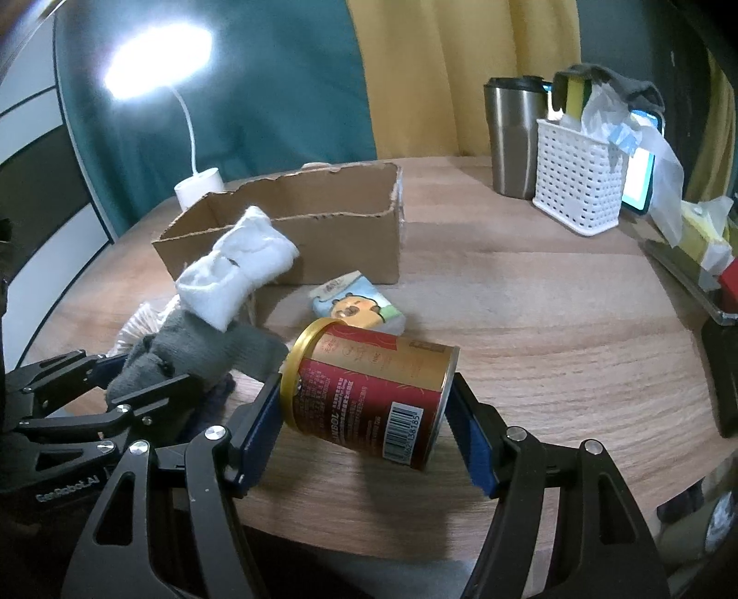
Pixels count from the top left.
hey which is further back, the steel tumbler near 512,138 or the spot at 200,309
the steel tumbler near 512,138
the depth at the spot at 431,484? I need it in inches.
about 4.7 inches
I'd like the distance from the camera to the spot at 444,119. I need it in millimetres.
about 431 millimetres
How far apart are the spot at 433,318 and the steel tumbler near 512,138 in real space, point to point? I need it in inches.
about 10.2 inches
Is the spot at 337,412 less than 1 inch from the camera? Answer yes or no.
no
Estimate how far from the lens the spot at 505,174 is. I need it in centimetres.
about 31.3 centimetres
